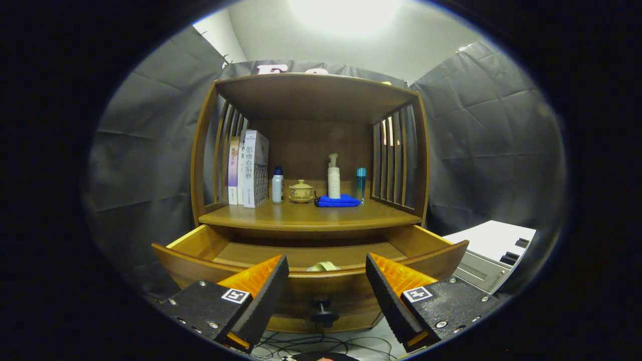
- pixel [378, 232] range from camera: 19.3 in
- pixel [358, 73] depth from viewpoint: 43.6 in
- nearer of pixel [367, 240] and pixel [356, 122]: Pixel [367, 240]
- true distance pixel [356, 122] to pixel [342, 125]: 2.6 in
